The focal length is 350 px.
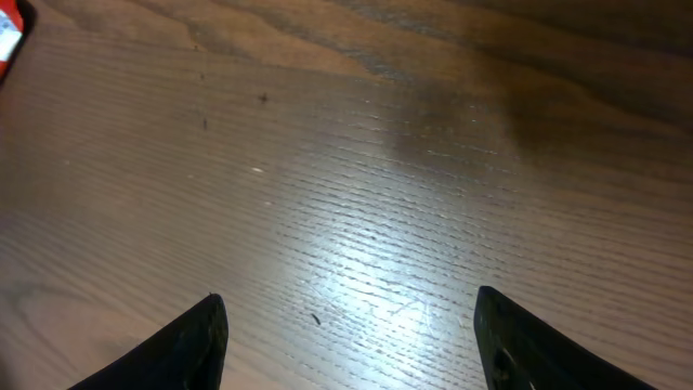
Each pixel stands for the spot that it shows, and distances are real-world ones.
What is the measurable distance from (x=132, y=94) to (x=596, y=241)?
235mm

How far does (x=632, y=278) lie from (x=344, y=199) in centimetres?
11.8

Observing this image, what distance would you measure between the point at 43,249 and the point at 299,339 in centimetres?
20.8

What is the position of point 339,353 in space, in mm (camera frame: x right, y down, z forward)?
(-2, 85, 185)

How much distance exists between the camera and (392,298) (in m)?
0.168

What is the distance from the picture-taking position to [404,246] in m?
0.160

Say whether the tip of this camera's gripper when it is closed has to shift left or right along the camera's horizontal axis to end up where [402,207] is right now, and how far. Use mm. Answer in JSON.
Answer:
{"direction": "right", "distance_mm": 26}

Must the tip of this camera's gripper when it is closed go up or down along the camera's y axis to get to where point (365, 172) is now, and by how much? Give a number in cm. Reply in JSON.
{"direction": "up", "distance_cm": 4.4}

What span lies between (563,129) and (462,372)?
11.6cm

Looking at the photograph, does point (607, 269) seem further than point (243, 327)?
No

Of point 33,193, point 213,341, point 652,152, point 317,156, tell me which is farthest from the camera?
point 33,193

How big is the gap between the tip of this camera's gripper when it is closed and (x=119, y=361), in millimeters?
52

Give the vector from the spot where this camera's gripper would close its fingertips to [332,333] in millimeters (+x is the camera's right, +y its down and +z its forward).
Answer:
(-5, 38, 89)

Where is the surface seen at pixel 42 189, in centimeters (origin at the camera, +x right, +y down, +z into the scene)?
(-20.7, -0.3, 24.0)

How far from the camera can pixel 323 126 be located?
0.528 feet

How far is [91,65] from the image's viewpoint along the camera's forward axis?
0.660 ft

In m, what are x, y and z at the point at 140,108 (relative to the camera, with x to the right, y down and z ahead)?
(-0.114, -0.047, 0.195)

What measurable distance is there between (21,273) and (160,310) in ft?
0.463

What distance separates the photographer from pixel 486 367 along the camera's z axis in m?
0.086

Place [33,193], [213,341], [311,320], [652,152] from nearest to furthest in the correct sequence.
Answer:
[213,341] → [652,152] → [311,320] → [33,193]

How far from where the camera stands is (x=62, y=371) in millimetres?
282

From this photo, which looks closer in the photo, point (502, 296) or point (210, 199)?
point (502, 296)

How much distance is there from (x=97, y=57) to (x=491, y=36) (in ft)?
0.681

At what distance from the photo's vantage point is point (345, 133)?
158mm

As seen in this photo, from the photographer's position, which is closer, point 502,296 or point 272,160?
point 502,296

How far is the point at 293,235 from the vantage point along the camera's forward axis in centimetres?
17.9

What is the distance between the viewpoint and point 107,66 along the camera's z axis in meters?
0.197
